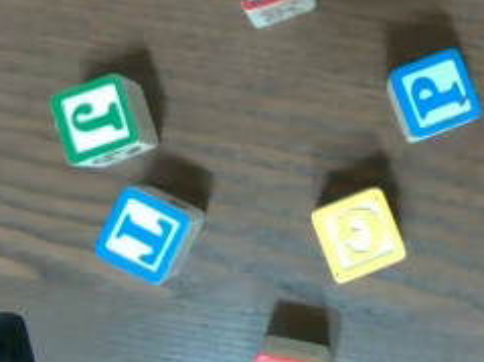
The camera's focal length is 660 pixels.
Check this for me: is the yellow cube near (363, 247) wider than 2 inches? -> no
For a robot that picked up the green-lettered cube near (102, 108), which way would it carry it to reach the yellow cube near (363, 247), left or right in the frame? -> right
Relative to the photo, should the green-lettered cube near (102, 108) be pushed down or up so it arrives at the yellow cube near (363, 247)? -> down
